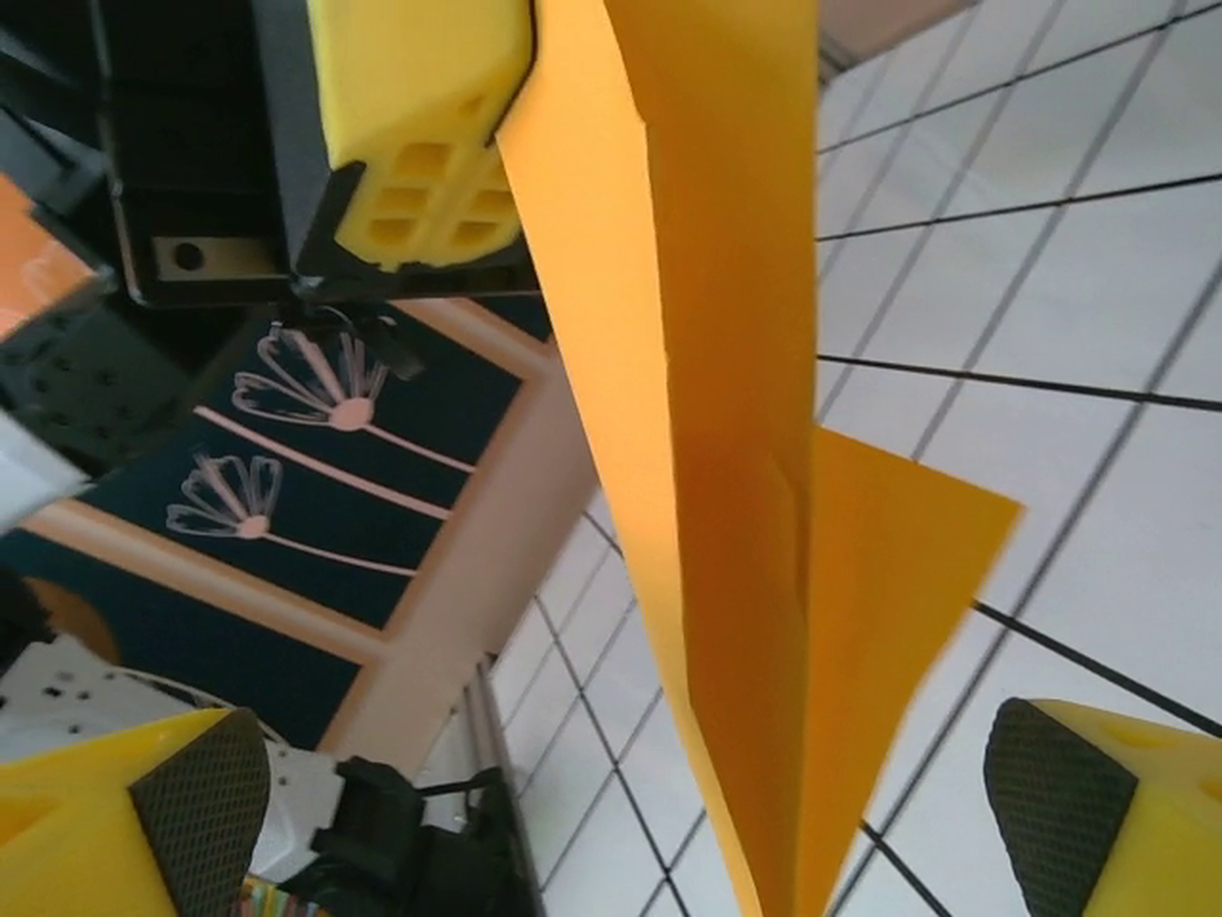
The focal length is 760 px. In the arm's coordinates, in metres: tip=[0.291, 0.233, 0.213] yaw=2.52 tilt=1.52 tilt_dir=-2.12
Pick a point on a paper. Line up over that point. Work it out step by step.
Paper: at (707, 383)
Going straight down, the gripper lands: below the picture
Error right in the picture ~ 0.036 m
Error up in the picture ~ 0.026 m
Picture right, in the arm's axes = (cos(yaw), sin(yaw)) = (cos(2.52), sin(2.52)) = (-0.813, 0.582)
Picture up, in the arm's axes = (-sin(yaw), cos(yaw)) = (-0.582, -0.813)
Move = error right * picture right + error up * picture up = 0.036 * (-0.813, 0.582) + 0.026 * (-0.582, -0.813) = (-0.044, 0.000) m
Target = tip + move = (0.291, 0.233) + (-0.044, 0.000) = (0.247, 0.233) m
Length of the move = sqrt((-0.044)**2 + 0.000**2) = 0.044 m
Lined up before the move (within 0.02 m)? 0.044 >= 0.02, so no
